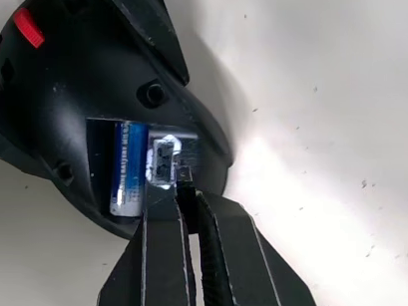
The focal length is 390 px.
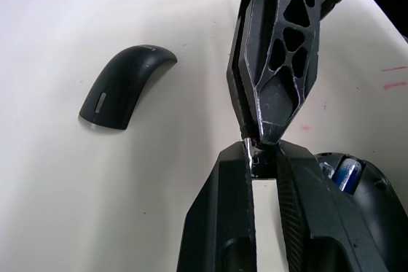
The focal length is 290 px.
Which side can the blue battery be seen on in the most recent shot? Right.
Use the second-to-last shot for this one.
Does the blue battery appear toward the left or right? Left.
